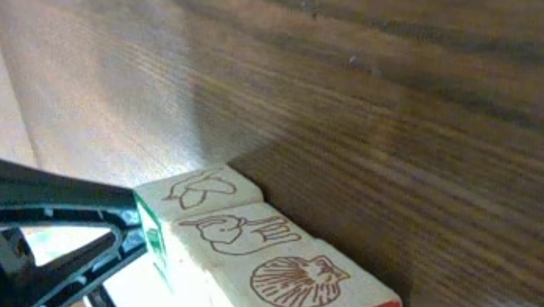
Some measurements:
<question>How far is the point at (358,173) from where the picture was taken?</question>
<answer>11.0 cm</answer>
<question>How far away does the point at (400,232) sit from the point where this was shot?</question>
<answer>10.1 cm</answer>
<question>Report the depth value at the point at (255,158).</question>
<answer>15.4 cm</answer>
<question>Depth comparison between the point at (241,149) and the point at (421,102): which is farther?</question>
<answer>The point at (241,149)</answer>
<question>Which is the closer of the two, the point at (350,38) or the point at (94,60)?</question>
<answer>The point at (350,38)</answer>
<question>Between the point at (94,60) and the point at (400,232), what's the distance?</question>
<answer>25.5 cm</answer>
